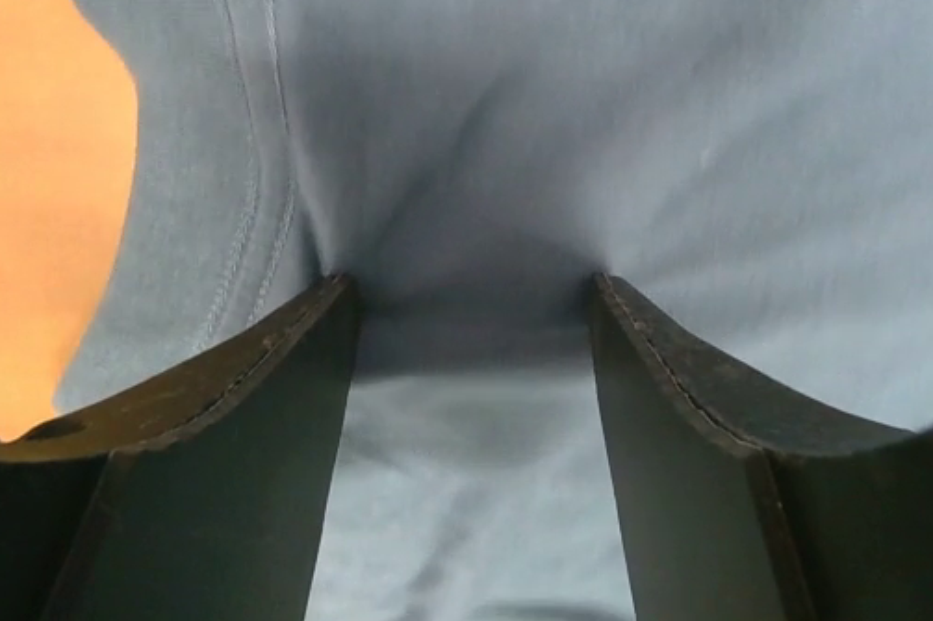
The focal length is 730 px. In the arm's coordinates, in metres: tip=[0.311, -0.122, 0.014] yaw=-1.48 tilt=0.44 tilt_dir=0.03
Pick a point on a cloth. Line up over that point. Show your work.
Cloth: pixel (720, 30)
Spot straight below the gripper: (471, 287)
Offset right in the image: about 0.044 m
Offset up in the image: about 0.052 m
Image right, in the arm's axes = (cos(yaw), sin(yaw)) = (cos(-1.48), sin(-1.48)) = (0.091, -0.996)
Image up, in the arm's axes = (-sin(yaw), cos(yaw)) = (0.996, 0.091)
Move = offset right * image right + offset up * image up = 0.044 * (0.091, -0.996) + 0.052 * (0.996, 0.091) = (0.056, -0.039) m
New position = tip + move = (0.311, -0.122) + (0.056, -0.039) = (0.367, -0.161) m
Length of the move = sqrt(0.056^2 + (-0.039)^2) = 0.068 m
Lined up to begin with (within 0.02 m)? 0.068 >= 0.02, so no
